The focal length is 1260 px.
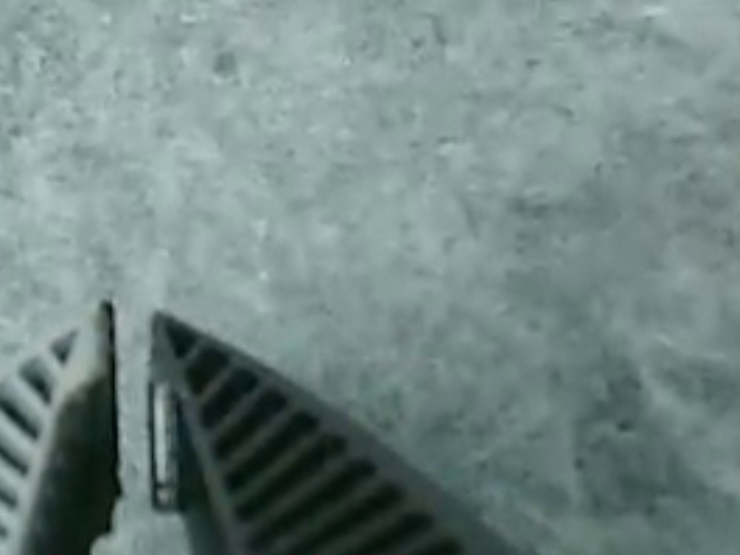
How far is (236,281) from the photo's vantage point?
18.8 centimetres

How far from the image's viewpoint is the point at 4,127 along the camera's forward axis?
19.2 cm

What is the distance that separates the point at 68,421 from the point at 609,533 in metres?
0.093

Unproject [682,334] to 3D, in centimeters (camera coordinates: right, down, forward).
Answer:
(4.6, 0.8, 19.3)

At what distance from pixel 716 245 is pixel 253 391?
0.103 m

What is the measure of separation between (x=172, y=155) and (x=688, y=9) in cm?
9.1

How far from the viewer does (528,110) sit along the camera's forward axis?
20.4 centimetres

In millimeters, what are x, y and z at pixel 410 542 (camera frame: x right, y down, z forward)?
(3, 20, 99)

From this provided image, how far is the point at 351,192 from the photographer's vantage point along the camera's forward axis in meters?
0.195

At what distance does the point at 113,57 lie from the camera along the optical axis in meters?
0.199

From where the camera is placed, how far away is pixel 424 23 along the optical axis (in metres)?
0.208

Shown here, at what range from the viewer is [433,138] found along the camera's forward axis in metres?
0.200

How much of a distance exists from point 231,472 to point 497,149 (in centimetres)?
10.4

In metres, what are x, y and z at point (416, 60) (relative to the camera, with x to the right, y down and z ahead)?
(0.008, -0.035, 0.205)

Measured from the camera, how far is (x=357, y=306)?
188 mm

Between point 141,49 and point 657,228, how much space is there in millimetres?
86

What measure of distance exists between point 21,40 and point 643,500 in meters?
0.117

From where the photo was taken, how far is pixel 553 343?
189 millimetres
